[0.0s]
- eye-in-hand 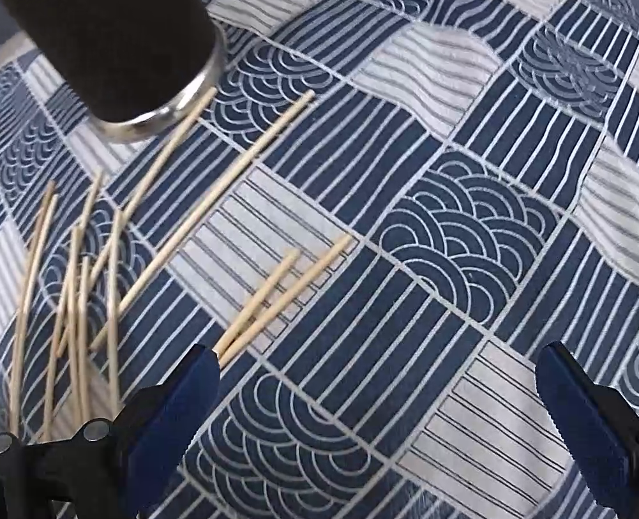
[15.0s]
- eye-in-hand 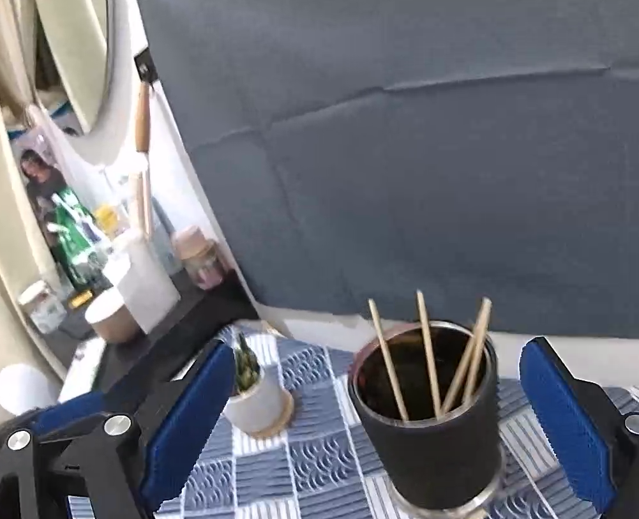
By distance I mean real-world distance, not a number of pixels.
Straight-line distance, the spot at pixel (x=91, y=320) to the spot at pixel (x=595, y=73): 75 cm.
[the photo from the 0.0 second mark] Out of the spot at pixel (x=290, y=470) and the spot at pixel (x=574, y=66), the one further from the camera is the spot at pixel (x=574, y=66).
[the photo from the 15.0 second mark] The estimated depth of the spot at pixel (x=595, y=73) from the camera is 23 cm.
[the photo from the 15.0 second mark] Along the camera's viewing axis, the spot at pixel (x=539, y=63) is 26 cm out.
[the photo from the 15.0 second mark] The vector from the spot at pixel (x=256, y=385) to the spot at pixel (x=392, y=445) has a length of 22 cm.
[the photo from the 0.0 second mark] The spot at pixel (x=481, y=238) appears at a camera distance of 18 cm.
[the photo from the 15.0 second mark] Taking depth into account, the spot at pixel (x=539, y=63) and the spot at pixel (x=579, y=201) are 13 cm apart.
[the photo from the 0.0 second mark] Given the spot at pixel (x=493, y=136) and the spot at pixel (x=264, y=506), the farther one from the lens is the spot at pixel (x=493, y=136).
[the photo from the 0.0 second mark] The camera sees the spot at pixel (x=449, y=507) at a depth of 15 cm.
